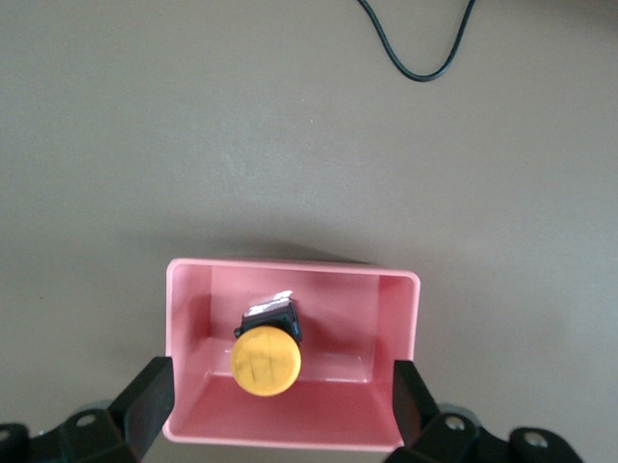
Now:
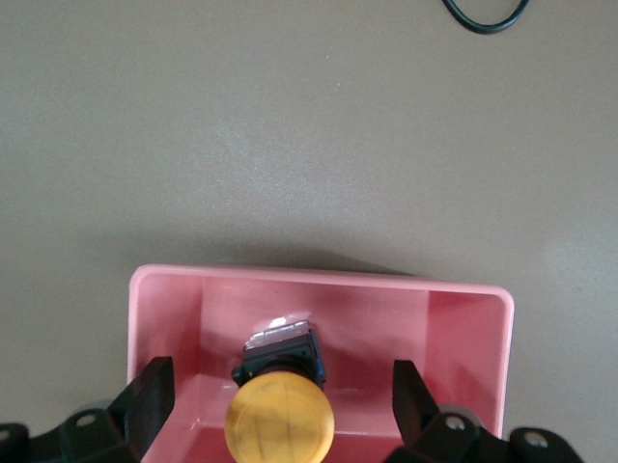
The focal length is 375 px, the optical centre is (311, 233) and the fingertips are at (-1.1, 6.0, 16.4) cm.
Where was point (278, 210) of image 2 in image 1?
[267, 215]
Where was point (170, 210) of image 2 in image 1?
[186, 217]
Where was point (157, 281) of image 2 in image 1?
[183, 269]
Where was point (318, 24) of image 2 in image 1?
[294, 75]
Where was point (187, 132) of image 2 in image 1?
[198, 158]
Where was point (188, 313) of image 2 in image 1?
[203, 291]
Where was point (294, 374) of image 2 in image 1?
[275, 328]
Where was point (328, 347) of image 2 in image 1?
[305, 317]
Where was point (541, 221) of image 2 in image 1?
[464, 220]
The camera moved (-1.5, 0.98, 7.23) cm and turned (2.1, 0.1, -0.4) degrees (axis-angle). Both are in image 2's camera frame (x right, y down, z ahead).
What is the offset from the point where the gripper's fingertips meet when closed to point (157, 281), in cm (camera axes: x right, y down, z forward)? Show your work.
Same point in image 1: (183, 269)
Lens distortion: small
Corrected for the turn = (183, 269) rotated by (-2.1, -0.1, 0.4) degrees = (181, 282)
Parallax in x = 181 - 157 = 24 px
Pixels from centre = 181 - 311 = -130 px
Depth = (focal length * move right - pixels from centre * move ahead) / parallax = (375 * (-1.5) - (-130) * 7.23) / 24 = (-562.5 - (-939.9)) / 24 = 377.4 / 24 = 15.7 cm
Right of the camera = (x - centre x) * depth / focal length = (157 - 311) * 15.7 / 375 = -6.4 cm
Down from the camera = (y - centre y) * depth / focal length = (281 - 233) * 15.7 / 375 = 2.0 cm
From the fingertips = (right, down, depth) - fingertips = (-6.4, 2.0, 15.7) - (-1.1, 6.0, 16.4) = (-5.3, -4.0, -0.7) cm
Would the fingertips close on that exact spot? no
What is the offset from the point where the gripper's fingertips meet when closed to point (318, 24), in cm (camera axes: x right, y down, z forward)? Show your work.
Same point in image 1: (294, 75)
Lens distortion: small
Corrected for the turn = (294, 75) rotated by (-2.1, -0.1, 0.4) degrees = (295, 91)
Parallax in y = 91 - 24 = 67 px
Pixels from centre = 91 - 233 = -142 px
Depth = (focal length * move down - pixels from centre * move ahead) / parallax = (375 * 0.98 - (-142) * 7.23) / 67 = (367.5 - (-1026.66)) / 67 = 1394.16 / 67 = 20.8 cm
Right of the camera: about 0.4 cm
Down from the camera: about -11.7 cm
From the fingertips = (right, down, depth) - fingertips = (0.4, -11.7, 20.8) - (-1.1, 6.0, 16.4) = (1.5, -17.7, 4.4) cm
Would the fingertips close on that exact spot? no
